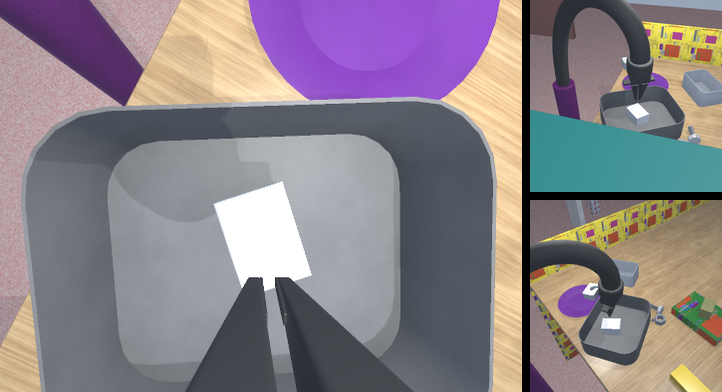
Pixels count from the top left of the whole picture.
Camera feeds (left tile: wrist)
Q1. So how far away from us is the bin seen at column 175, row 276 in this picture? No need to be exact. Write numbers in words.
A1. One hundred eighty-three millimetres

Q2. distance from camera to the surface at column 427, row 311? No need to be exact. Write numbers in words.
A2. One hundred seventy-seven millimetres

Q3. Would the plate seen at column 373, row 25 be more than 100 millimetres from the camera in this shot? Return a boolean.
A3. True

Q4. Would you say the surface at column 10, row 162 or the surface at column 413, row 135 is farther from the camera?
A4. The surface at column 10, row 162

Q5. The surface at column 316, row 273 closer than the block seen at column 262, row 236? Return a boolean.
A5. False

